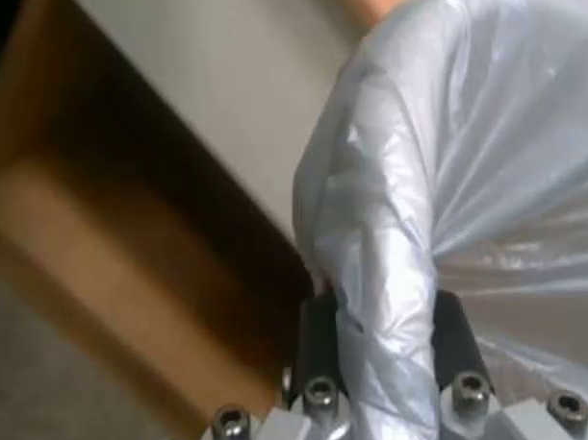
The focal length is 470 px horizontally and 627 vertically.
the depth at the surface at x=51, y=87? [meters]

0.529 meters

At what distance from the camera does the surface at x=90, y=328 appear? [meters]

0.559 meters

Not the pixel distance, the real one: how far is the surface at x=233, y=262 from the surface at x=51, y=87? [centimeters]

30.3 centimeters

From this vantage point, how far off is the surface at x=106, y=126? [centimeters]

68.4 centimeters

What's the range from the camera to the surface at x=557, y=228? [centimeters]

16.6 centimeters

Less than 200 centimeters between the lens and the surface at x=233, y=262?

yes

